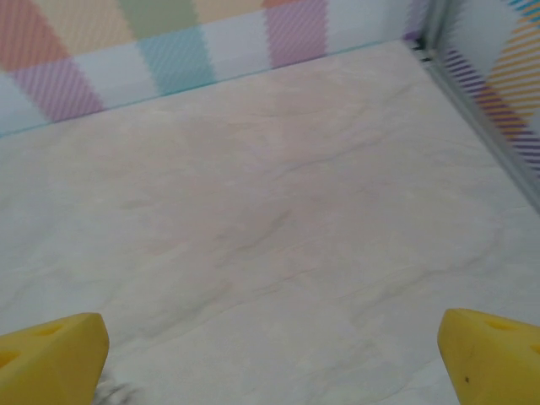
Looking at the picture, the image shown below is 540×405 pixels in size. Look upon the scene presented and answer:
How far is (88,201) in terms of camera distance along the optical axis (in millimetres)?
401

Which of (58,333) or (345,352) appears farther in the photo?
(345,352)

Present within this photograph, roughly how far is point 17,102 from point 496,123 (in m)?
0.667

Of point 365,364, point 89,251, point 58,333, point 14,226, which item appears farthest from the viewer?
point 14,226

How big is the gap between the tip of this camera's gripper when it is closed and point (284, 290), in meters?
0.227

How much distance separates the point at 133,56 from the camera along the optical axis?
452 millimetres

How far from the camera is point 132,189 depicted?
1.321ft

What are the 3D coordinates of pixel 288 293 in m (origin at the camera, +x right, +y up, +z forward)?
(0.021, -0.085, 0.313)

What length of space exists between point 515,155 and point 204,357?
0.424 metres

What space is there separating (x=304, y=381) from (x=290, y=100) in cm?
34.0

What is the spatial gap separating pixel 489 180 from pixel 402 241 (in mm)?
124

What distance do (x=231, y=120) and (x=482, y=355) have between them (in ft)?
1.345

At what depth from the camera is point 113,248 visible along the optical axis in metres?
0.361

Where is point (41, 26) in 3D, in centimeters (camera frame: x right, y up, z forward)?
(-27.2, 21.5, 39.9)

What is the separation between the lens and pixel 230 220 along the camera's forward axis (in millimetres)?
363

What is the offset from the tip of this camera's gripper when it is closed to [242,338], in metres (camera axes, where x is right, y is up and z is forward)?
(-0.022, -0.086, 0.202)

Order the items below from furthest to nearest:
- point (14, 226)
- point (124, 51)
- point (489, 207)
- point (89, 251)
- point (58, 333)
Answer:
point (124, 51)
point (14, 226)
point (89, 251)
point (489, 207)
point (58, 333)

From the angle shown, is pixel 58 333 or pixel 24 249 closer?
pixel 58 333

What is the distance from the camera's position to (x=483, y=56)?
17.39 inches

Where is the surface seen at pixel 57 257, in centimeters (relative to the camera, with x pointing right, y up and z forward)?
(-23.0, -6.0, 36.3)

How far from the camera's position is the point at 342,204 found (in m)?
0.357

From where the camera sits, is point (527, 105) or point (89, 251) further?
point (527, 105)

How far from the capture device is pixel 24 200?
415 mm

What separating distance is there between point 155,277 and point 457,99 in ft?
1.487

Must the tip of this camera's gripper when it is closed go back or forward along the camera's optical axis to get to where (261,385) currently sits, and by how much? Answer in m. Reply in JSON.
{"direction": "forward", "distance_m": 0.181}

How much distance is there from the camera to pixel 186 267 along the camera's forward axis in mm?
339

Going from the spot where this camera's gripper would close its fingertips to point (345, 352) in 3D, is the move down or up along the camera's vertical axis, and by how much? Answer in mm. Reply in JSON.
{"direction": "down", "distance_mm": 91}
